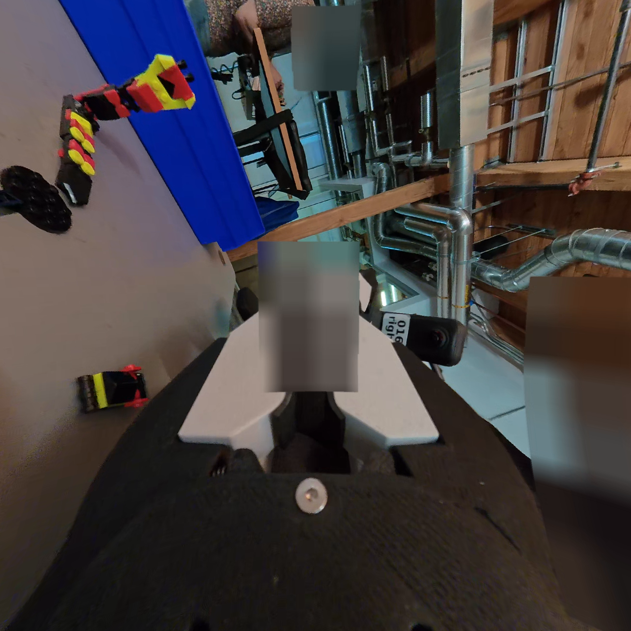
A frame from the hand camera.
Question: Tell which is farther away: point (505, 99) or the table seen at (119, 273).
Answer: Point (505, 99).

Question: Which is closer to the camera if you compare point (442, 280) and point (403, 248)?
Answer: Point (442, 280), I think.

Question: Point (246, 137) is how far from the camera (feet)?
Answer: Somewhere near 4.6 ft.

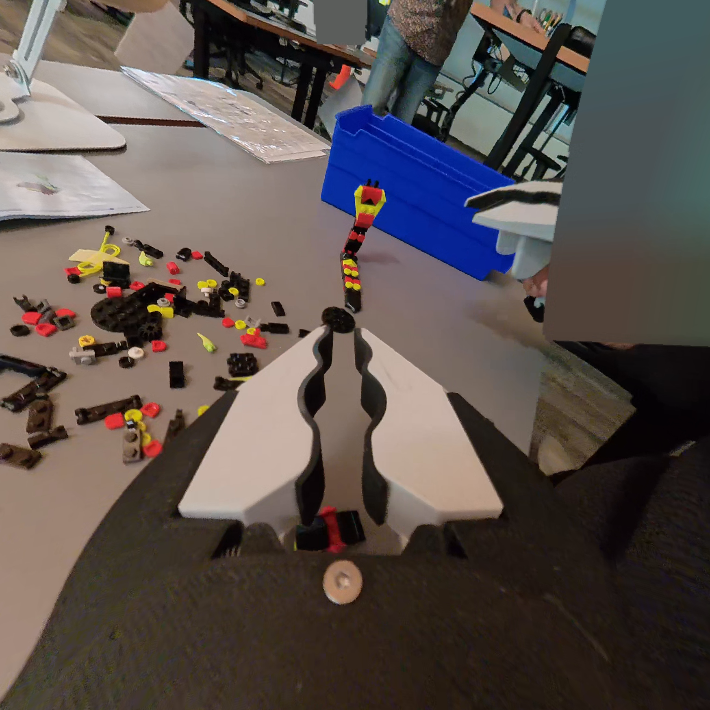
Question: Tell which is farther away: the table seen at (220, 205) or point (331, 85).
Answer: Point (331, 85).

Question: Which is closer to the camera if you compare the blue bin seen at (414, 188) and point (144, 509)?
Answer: Point (144, 509), I think.

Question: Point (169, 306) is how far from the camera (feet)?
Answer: Somewhere near 0.8 ft.

